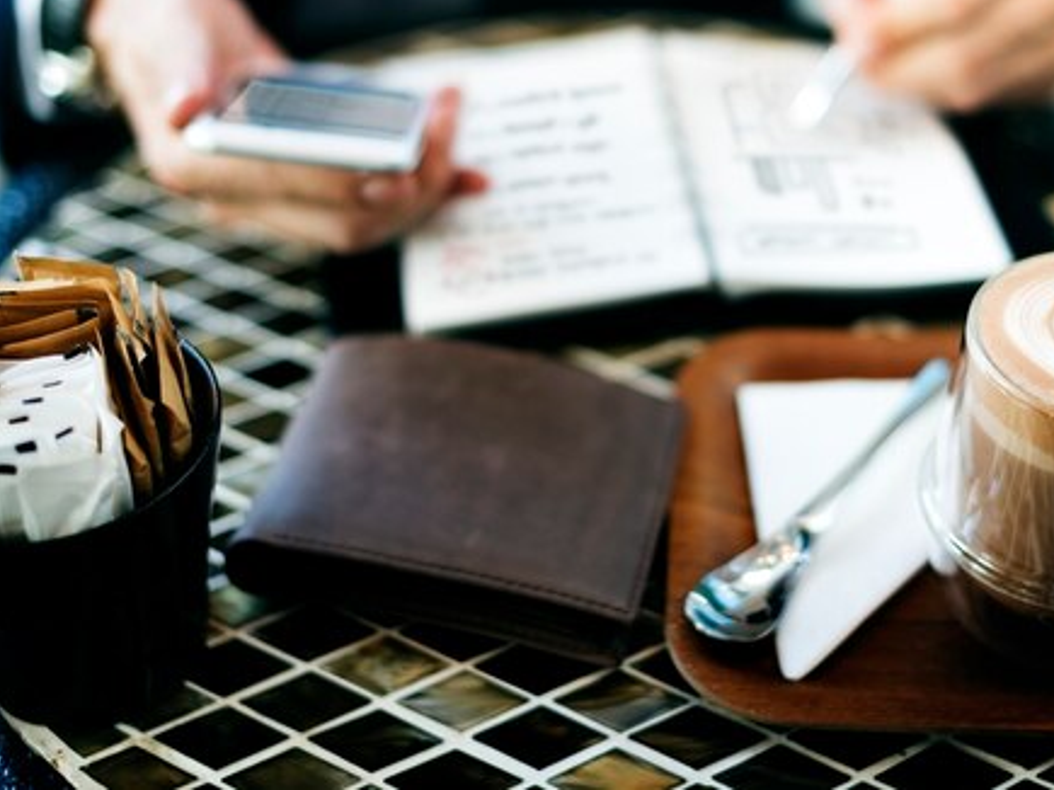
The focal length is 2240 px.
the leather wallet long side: 12 centimeters.
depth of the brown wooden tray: 64 centimeters.
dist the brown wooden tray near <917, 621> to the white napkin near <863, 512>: 4 centimeters.
